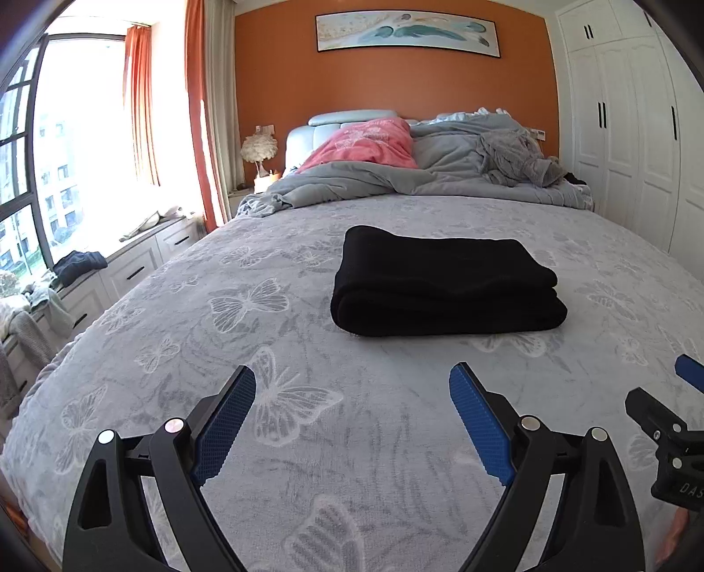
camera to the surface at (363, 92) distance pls 1.64 m.
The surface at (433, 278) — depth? 0.30 m.
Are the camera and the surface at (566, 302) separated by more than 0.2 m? Yep.
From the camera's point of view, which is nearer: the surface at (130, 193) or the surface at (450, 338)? The surface at (450, 338).
